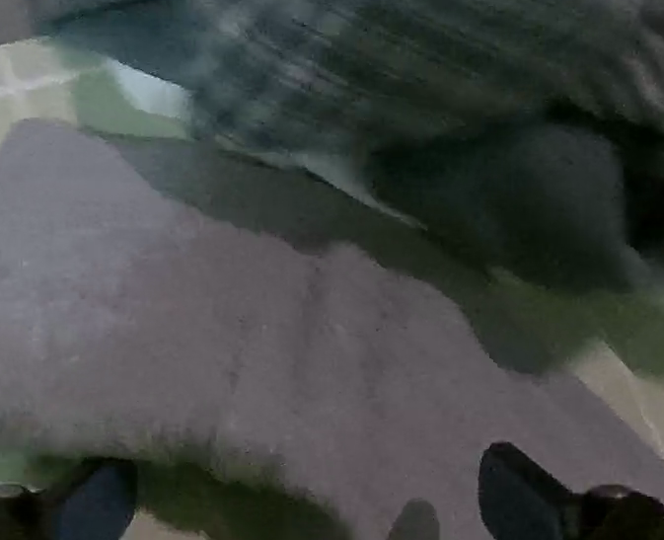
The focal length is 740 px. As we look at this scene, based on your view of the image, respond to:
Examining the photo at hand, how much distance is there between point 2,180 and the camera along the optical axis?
0.584 ft

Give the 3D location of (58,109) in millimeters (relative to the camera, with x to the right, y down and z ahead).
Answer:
(-78, -46, 195)

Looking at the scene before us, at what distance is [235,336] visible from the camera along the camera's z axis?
18.2 centimetres

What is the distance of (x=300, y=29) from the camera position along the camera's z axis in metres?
0.141

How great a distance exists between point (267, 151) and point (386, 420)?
7.5 cm

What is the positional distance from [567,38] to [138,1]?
0.121 meters

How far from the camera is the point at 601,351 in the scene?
0.226 meters

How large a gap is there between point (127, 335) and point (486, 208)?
0.093 m

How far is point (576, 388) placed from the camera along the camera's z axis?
0.707ft

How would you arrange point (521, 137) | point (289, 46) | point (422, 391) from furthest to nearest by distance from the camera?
1. point (422, 391)
2. point (521, 137)
3. point (289, 46)

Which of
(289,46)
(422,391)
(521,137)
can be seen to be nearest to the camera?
(289,46)

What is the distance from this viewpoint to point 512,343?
0.214 meters

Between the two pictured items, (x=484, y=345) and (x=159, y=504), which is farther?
(x=484, y=345)

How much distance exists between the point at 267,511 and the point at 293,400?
0.029 metres

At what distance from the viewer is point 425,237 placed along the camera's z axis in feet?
0.720

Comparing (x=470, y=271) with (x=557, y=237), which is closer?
(x=557, y=237)

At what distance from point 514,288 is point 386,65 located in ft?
0.328

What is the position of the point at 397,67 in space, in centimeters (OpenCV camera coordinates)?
(1.4, -4.3, 15.0)

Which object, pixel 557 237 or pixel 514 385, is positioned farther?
pixel 514 385

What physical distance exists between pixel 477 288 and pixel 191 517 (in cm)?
10.9

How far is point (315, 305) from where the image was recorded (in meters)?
0.195

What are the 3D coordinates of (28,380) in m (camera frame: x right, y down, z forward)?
(-0.068, 0.025, 0.152)

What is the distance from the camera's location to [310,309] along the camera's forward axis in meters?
0.194
